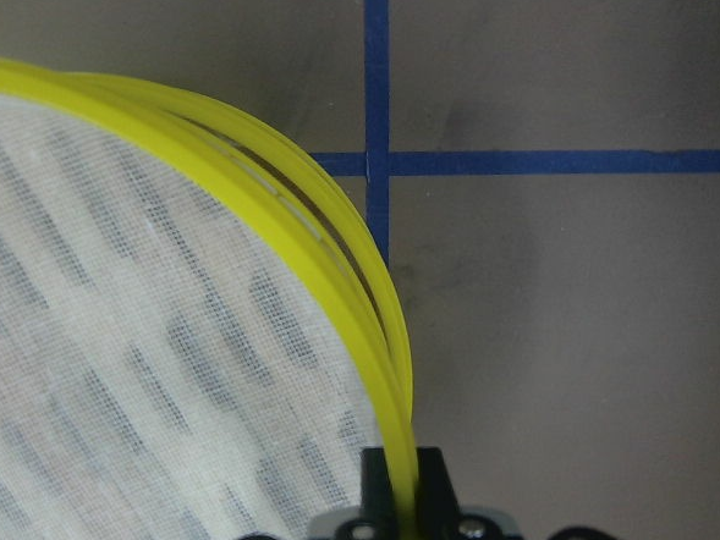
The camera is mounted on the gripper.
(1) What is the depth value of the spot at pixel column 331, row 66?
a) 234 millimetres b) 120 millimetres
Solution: a
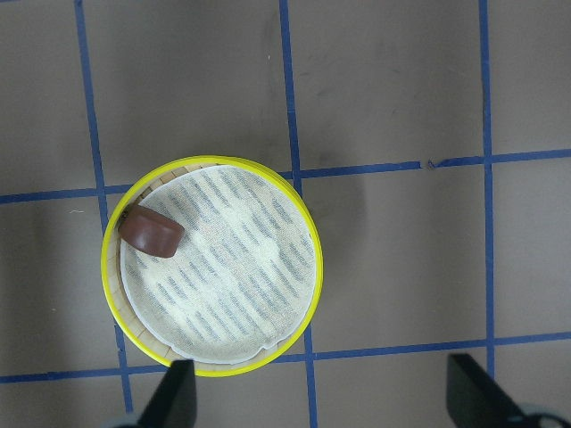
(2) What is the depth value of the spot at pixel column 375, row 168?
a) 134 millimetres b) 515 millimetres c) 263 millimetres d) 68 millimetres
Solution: b
